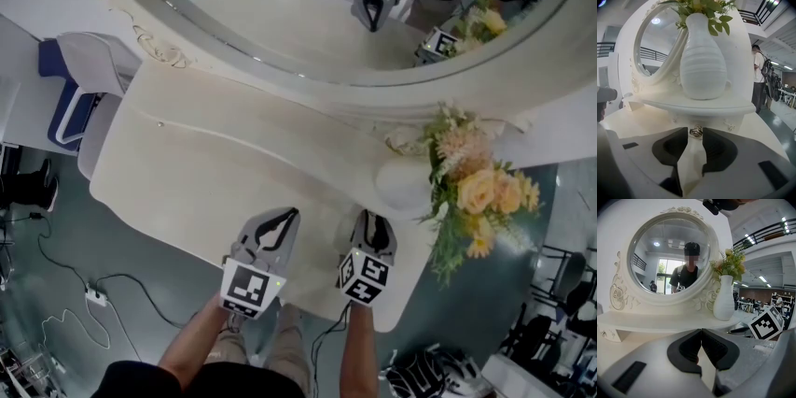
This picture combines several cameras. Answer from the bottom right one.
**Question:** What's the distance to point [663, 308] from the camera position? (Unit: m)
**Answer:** 0.251 meters

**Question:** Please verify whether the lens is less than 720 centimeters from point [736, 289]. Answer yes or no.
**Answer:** Yes

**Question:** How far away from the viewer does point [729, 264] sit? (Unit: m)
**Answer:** 0.196 meters

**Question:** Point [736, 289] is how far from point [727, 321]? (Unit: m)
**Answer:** 4.796 meters

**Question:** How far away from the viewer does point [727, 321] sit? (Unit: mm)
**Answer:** 222 millimeters

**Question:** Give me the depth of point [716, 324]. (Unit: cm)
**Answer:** 20.8 centimeters

